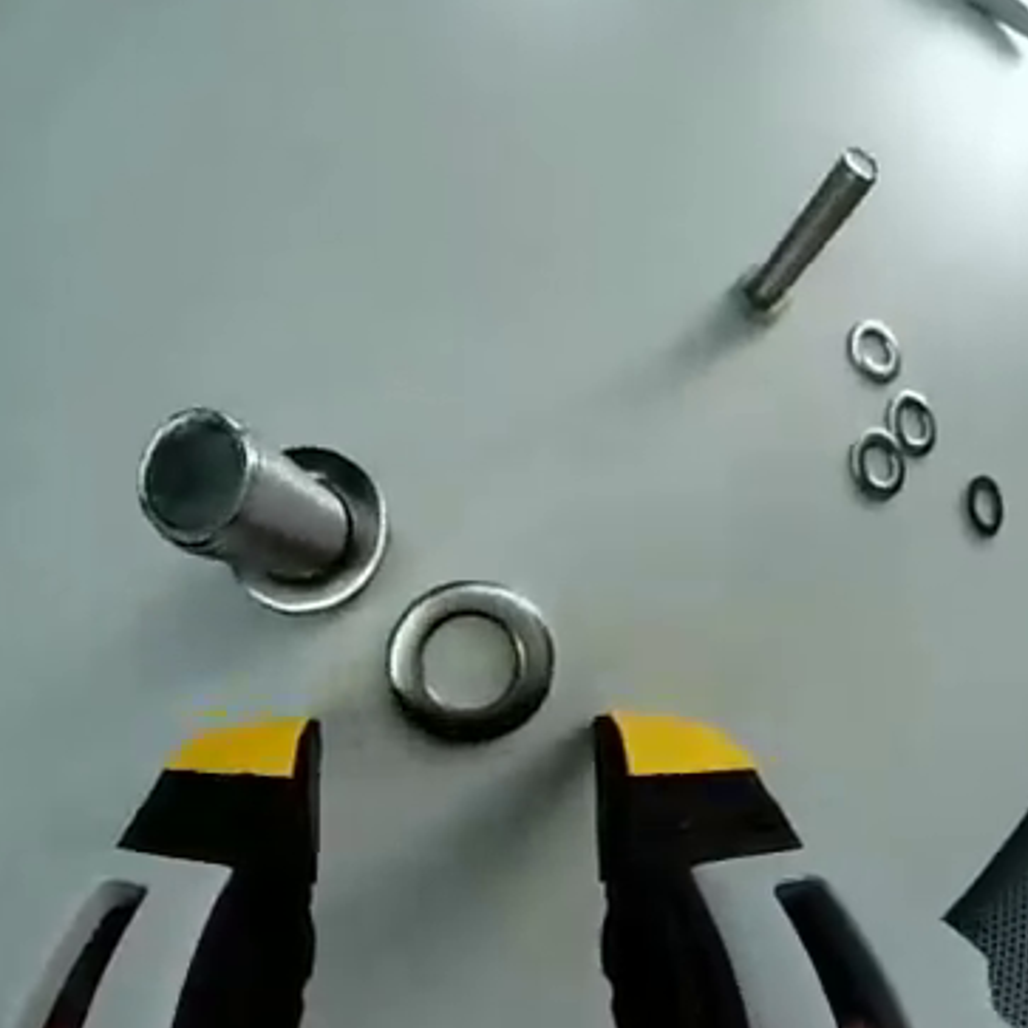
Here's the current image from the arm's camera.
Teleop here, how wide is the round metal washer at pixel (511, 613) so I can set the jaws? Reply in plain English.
Somewhere near 3.6 cm.
